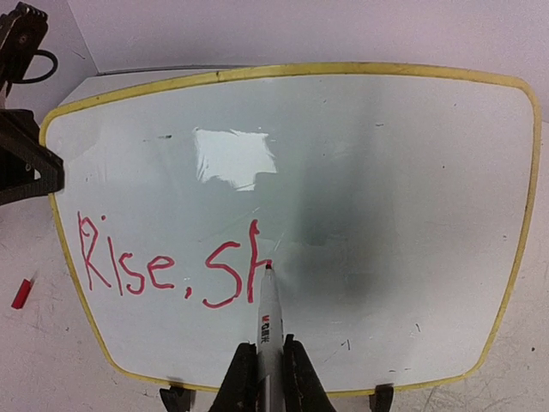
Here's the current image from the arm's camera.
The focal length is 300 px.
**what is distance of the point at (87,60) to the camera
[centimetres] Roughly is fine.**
roughly 64 centimeters

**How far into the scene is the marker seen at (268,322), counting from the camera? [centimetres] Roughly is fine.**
roughly 11 centimeters

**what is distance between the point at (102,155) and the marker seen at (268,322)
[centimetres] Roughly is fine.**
roughly 12 centimeters

